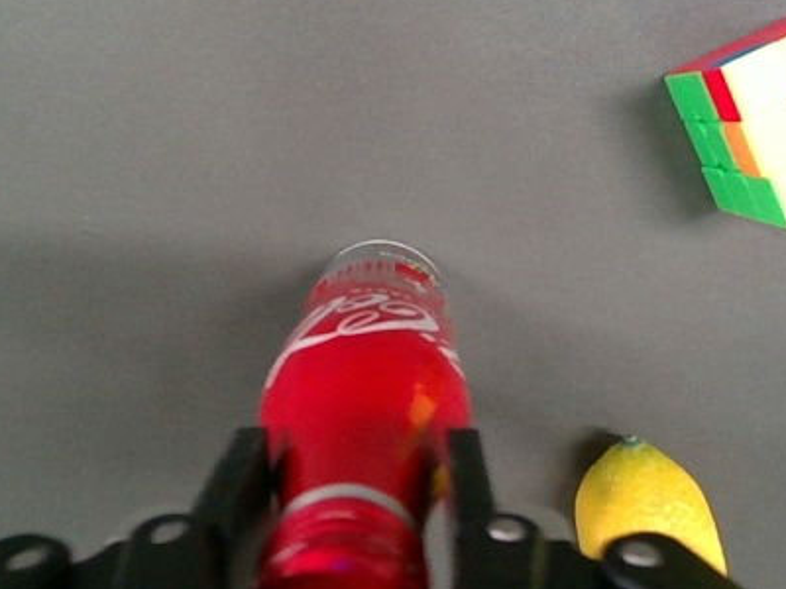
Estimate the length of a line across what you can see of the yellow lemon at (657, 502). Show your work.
Real span ≈ 4.7 cm
Opposite edges: (576, 493), (707, 508)
Apparent span = √((707 - 576)² + (508 - 493)²) = 132 px
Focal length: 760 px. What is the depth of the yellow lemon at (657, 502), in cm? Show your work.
Distance from the camera = focal length × real span / apparent span = 760 × 4.7 / 132 = 27.1 cm
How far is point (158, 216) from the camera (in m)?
0.291
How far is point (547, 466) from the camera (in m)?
0.304
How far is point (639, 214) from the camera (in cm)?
29.1
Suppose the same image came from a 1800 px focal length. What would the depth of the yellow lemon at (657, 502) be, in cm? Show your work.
Distance from the camera = focal length × real span / apparent span = 1800 × 4.7 / 132 = 64.1 cm
